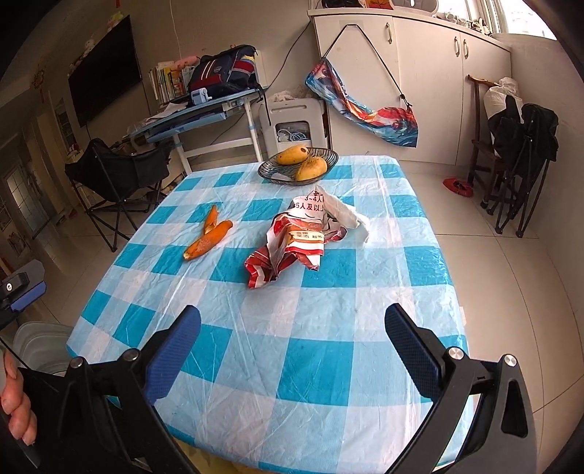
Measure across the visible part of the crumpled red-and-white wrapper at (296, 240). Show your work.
Real size ~ 12.5 cm
Edge pixels: (250, 276), (345, 204)
Size in pixels = sqrt((345 - 250)**2 + (276 - 204)**2) = 119 px
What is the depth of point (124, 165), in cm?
77.6
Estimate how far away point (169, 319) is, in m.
0.21
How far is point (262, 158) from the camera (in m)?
1.35
